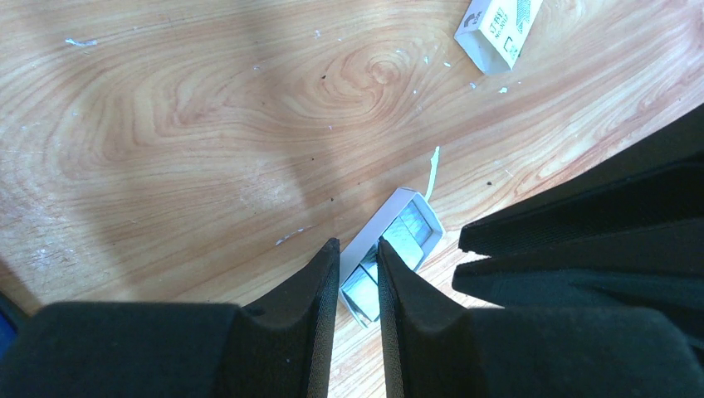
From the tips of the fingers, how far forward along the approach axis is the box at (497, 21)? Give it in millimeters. 90 mm
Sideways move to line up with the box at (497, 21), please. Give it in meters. right 0.064 m
